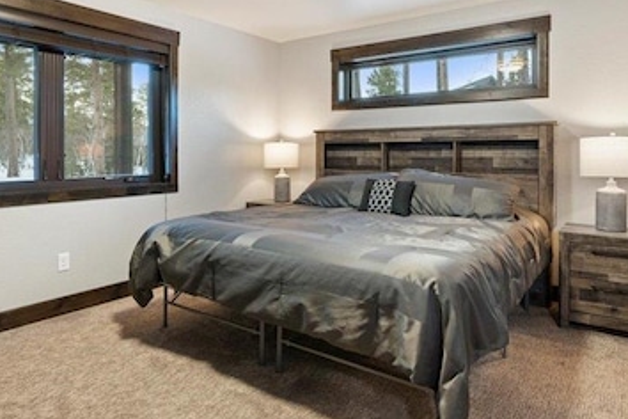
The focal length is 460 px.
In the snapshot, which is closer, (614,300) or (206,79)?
(614,300)

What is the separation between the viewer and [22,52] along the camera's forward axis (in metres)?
2.99

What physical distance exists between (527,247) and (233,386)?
1.81 metres

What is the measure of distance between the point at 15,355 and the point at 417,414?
2.16 metres

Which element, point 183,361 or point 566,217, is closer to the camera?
point 183,361

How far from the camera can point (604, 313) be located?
2959mm

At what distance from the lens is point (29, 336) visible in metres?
2.92

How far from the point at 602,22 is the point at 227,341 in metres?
3.37

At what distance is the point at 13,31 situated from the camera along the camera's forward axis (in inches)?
113

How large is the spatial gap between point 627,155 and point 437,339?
2.02 metres

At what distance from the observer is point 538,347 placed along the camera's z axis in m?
2.81

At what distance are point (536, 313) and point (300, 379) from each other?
1.89 metres

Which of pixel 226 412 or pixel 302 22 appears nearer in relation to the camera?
pixel 226 412

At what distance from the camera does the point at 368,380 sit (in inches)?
95.1

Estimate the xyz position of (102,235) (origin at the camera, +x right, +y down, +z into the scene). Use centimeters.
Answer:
(-162, 17, 353)

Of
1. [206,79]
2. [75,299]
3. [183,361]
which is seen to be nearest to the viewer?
[183,361]

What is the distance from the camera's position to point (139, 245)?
2834mm

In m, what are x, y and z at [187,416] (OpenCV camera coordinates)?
(-0.54, 0.86, 2.10)

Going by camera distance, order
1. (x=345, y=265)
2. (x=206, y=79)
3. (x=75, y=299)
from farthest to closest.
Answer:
(x=206, y=79) → (x=75, y=299) → (x=345, y=265)

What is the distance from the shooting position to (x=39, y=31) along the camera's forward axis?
299 cm

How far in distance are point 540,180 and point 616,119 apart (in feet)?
2.15

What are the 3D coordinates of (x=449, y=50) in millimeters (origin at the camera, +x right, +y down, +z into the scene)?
(1191, -1413, 3920)

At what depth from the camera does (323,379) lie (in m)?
2.42
